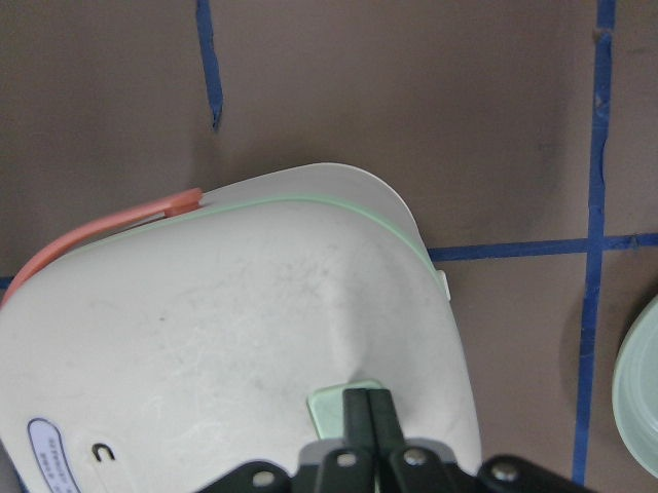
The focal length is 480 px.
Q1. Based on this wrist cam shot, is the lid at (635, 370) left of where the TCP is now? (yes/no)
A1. No

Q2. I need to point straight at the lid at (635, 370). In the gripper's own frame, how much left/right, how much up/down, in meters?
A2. You'd move 0.197 m right and 0.042 m down.

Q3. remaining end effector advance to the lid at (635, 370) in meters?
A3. It's 0.163 m.

